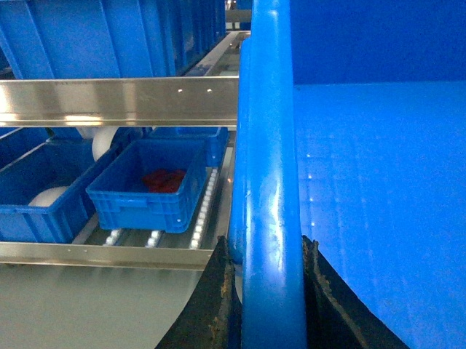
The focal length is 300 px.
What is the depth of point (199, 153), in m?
1.019
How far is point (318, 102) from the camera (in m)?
0.287
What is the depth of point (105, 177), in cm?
99.3
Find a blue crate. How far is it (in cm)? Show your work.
Pixel: (124, 203)
Edge pixels: (94, 181), (202, 187)
Apparent span = sqrt((202 - 94)^2 + (187 - 181)^2) = 108 px
True span: about 35.1 cm
Depth = focal length * true span / apparent span = 300 * 35.1 / 108 = 97.5 cm
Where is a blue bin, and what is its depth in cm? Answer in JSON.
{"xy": [60, 39], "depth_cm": 56.1}
